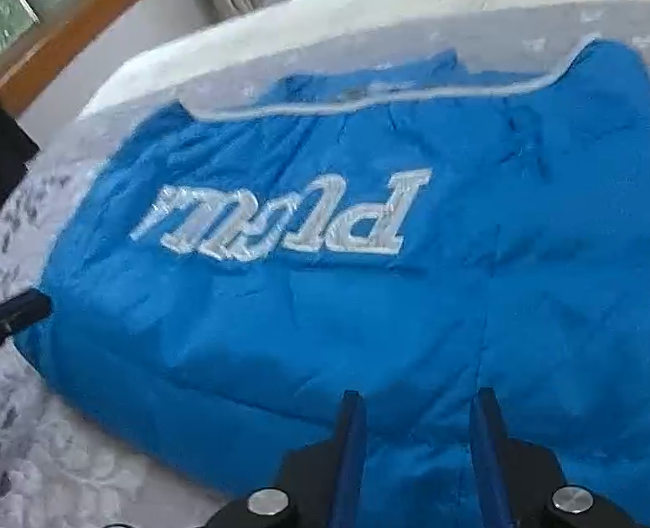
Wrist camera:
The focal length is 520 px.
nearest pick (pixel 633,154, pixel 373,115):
pixel 633,154
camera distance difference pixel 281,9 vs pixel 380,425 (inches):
20.7
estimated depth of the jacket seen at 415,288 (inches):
7.6
